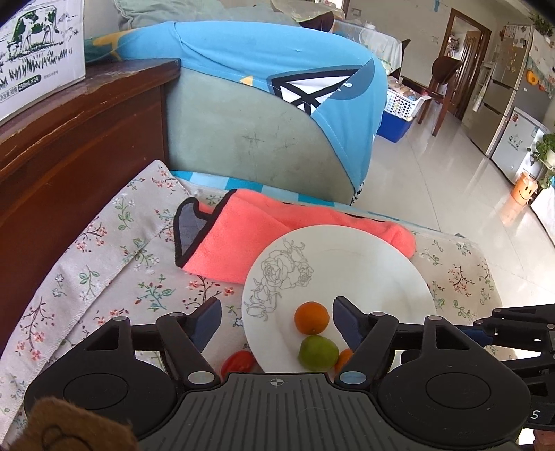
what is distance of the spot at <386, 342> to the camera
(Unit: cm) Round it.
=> 8
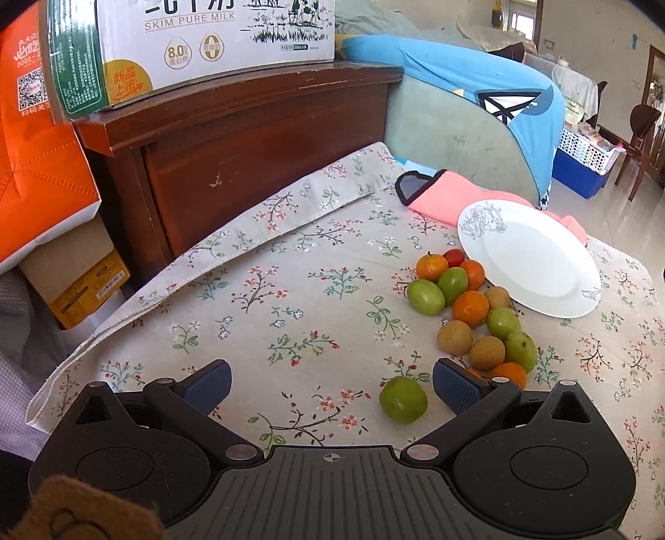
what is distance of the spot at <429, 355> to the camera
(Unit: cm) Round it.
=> 24
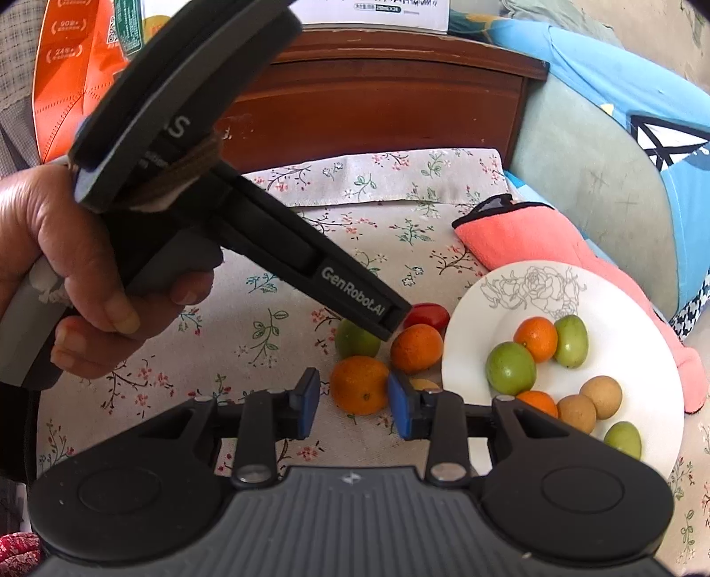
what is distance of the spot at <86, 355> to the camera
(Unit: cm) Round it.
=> 9
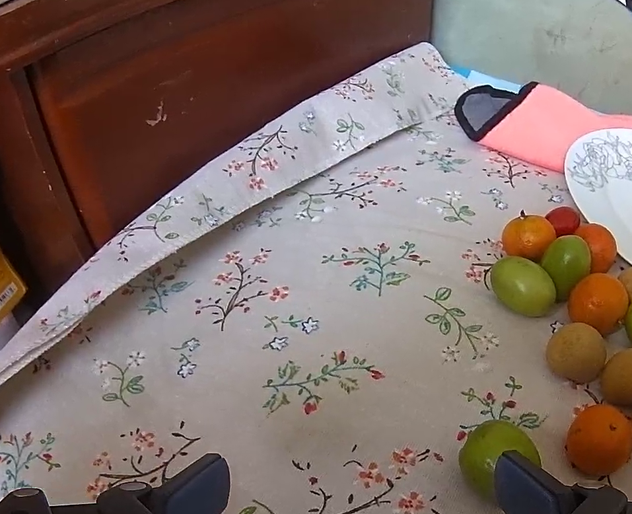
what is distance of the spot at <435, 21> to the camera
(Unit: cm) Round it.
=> 53
